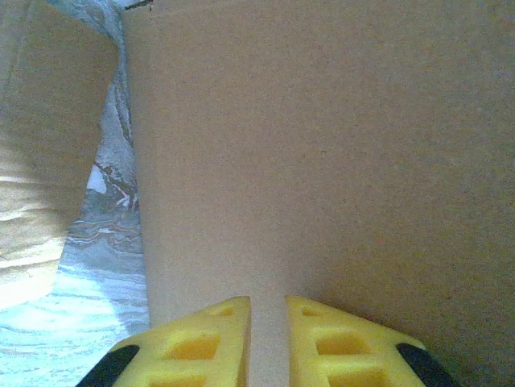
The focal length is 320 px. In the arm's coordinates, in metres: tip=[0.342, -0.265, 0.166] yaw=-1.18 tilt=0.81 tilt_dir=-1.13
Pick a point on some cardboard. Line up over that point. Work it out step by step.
Cardboard: at (58, 64)
Spot straight below the gripper: (86, 184)
Gap right in the picture ≈ 0.000 m
Gap up in the picture ≈ 0.067 m
Picture right, in the arm's axes = (cos(yaw), sin(yaw)) = (cos(-1.18), sin(-1.18)) = (0.381, -0.925)
Picture up, in the arm's axes = (-sin(yaw), cos(yaw)) = (0.925, 0.381)
Move = gap right × picture right + gap up × picture up = 0.000 × (0.381, -0.925) + 0.067 × (0.925, 0.381) = (0.062, 0.026) m
New position = tip + move = (0.342, -0.265) + (0.062, 0.026) = (0.404, -0.239) m
Length of the move = √(0.062² + 0.026²) = 0.067 m
Lined up to begin with (within 0.02 m)? 0.067 ≥ 0.02, so no
